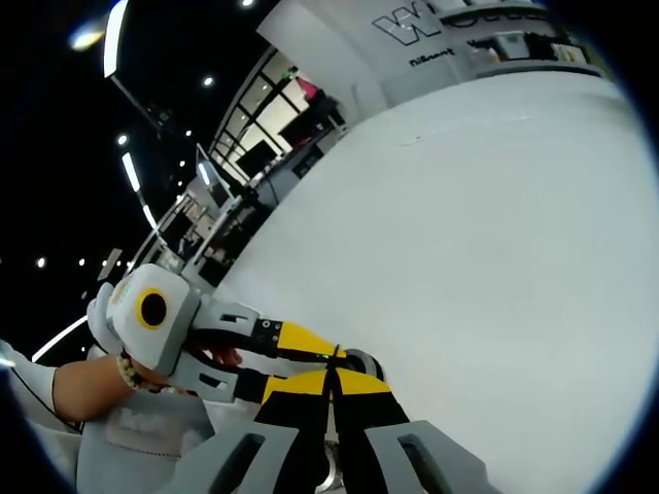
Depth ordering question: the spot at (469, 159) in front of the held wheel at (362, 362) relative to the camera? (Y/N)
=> N.
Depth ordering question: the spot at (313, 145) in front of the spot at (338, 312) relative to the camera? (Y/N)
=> N.
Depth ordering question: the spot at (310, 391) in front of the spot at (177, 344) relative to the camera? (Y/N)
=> Y.
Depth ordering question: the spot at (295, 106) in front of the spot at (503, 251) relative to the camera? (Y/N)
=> N.
